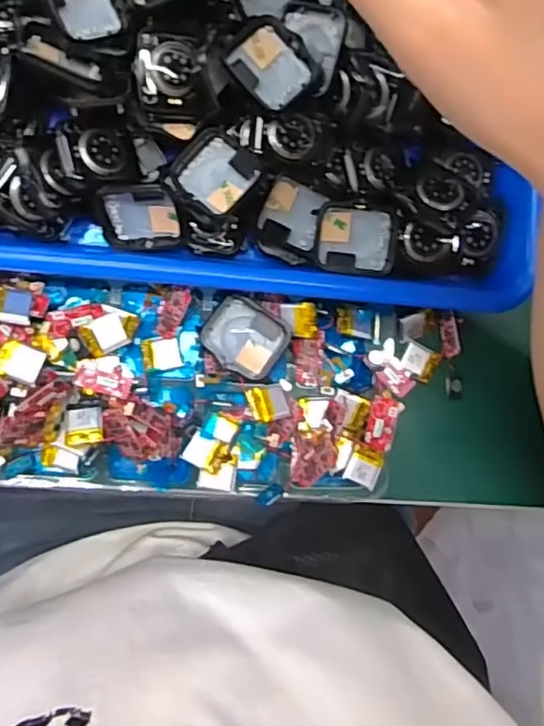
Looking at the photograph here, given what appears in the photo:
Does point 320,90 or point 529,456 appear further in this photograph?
point 529,456

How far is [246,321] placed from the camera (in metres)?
0.329

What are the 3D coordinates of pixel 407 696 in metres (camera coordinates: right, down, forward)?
(0.056, 0.138, 0.262)

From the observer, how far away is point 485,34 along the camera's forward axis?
158 millimetres

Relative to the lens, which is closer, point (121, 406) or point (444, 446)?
point (121, 406)

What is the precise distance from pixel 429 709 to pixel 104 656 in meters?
0.135

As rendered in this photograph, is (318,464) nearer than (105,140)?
No

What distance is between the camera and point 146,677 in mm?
249

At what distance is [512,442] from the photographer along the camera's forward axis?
35.0cm

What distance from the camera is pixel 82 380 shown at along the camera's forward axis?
1.016ft

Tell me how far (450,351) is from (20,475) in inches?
9.61

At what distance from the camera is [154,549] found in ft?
1.416

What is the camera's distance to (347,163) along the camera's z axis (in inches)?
12.46

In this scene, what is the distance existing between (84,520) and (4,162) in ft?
0.987

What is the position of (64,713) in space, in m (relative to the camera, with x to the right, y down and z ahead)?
(-0.074, 0.125, 0.221)

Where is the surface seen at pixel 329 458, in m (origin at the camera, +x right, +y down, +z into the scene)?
(0.030, 0.050, 0.323)

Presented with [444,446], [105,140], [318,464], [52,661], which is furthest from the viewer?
[444,446]

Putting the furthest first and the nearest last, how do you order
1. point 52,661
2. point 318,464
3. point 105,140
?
point 318,464
point 105,140
point 52,661

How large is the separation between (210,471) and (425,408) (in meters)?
0.132

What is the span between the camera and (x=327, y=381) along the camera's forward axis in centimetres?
33.4

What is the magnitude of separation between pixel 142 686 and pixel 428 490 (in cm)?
19.0

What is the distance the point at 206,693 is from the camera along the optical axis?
0.254m

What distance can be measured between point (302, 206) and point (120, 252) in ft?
0.325
